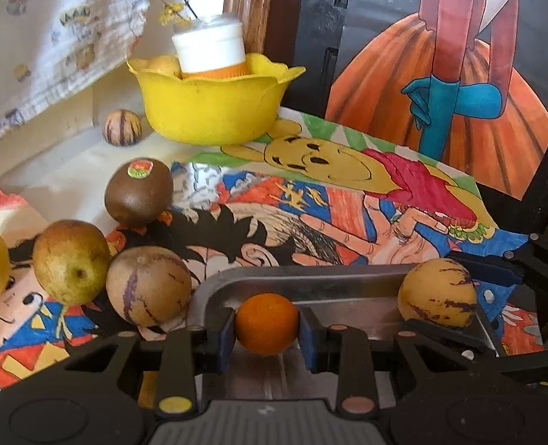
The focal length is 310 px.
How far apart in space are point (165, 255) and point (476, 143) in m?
0.752

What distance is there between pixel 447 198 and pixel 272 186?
24.6 cm

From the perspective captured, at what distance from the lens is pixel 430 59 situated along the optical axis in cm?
55.7

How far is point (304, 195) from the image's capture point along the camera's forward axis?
10.69 inches

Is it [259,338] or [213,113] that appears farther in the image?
[213,113]

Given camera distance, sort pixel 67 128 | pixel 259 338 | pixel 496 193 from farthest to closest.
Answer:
pixel 496 193 → pixel 67 128 → pixel 259 338

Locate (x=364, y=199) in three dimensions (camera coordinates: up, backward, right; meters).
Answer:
(0.021, -0.266, 0.080)

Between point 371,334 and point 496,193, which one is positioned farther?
point 496,193

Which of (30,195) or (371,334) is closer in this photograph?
(371,334)

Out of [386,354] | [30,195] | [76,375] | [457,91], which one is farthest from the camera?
[457,91]

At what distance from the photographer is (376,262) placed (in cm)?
23.4

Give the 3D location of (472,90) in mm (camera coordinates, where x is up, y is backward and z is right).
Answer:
(309, -563, 455)

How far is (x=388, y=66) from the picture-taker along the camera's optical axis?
0.594 metres

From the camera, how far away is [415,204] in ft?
1.075

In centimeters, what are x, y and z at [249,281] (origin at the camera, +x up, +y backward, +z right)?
(-3.7, -19.5, -1.5)

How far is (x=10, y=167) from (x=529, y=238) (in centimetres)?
45.5

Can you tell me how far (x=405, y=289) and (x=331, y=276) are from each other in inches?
2.02

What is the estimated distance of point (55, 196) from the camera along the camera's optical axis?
9.99 inches

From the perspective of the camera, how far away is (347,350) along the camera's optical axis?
0.087 metres

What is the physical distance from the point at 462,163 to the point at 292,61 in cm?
47.9

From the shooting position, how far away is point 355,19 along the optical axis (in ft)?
1.817

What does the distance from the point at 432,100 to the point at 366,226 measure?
536mm

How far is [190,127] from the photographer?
0.329m
